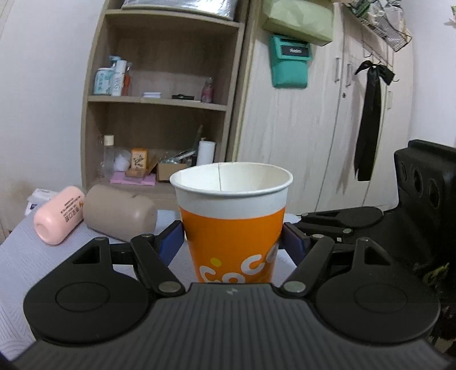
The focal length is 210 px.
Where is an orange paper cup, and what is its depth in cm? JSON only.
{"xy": [231, 206], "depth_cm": 10.2}
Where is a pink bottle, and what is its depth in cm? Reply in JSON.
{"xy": [60, 215], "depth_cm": 22.9}
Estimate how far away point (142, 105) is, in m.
0.83
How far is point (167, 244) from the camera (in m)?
0.11
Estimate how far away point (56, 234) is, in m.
0.22
